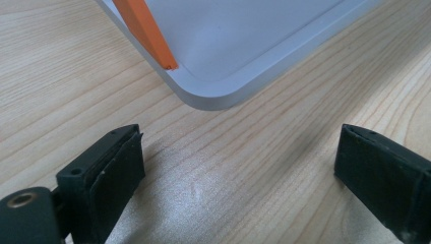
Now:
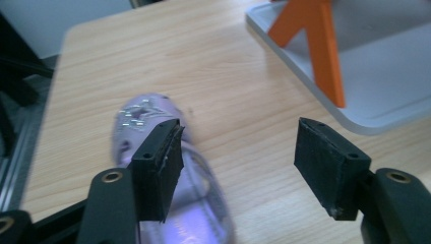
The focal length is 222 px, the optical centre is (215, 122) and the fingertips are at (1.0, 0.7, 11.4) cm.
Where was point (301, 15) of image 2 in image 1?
out of view
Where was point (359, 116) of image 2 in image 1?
[201, 78]
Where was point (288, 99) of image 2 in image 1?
[94, 68]
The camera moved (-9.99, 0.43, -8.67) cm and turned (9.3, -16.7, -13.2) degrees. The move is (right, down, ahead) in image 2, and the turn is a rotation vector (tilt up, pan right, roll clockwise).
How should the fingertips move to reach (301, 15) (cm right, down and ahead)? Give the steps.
Same point in image 1: out of view, so can't triangulate
Estimated depth ≈ 20.8 cm
Right of the camera = (x - centre x) · depth / focal length = (301 - 215) · 20.8 / 222 = 8.1 cm
Down from the camera = (y - centre y) · depth / focal length = (15 - 122) · 20.8 / 222 = -10.0 cm
Offset = (right, down, depth) - fingertips = (8.1, -10.0, 20.8) - (1.0, 0.7, 11.4) = (7.1, -10.7, 9.4) cm
Between the fingers? no
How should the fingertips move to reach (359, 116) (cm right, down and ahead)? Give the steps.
Same point in image 1: (201, 78)
Lens distortion: small
Without the rotation = (201, 78) rotated by (-9.3, 16.7, 13.2) degrees = (272, 119)
Parallax in x = 272 - 359 = -87 px
Pixels from centre = 272 - 215 = 57 px
Depth = (focal length · move right - pixels from centre · move ahead) / parallax = (222 · (-9.99) - 57 · (-8.67)) / (-87) = (-2217.78 - (-494.19)) / (-87) = -1723.59 / (-87) = 19.8 cm
Right of the camera = (x - centre x) · depth / focal length = (359 - 215) · 19.8 / 222 = 12.8 cm
Down from the camera = (y - centre y) · depth / focal length = (116 - 122) · 19.8 / 222 = -0.5 cm
Offset = (right, down, depth) - fingertips = (12.8, -0.5, 19.8) - (1.0, 0.7, 11.4) = (11.8, -1.2, 8.4) cm
Between the fingers? no
